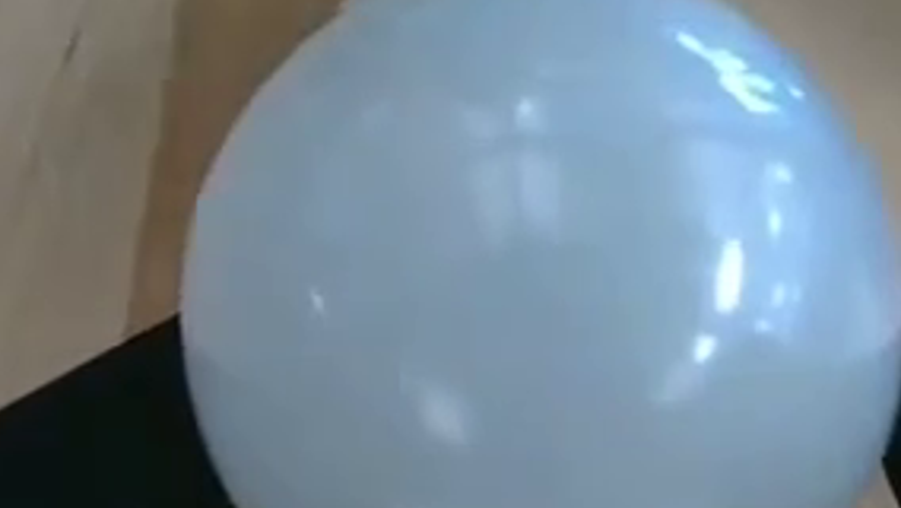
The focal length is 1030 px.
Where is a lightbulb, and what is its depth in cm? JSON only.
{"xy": [540, 300], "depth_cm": 6.9}
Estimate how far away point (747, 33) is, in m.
0.082
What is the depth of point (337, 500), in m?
0.071
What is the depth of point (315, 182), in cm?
7.3
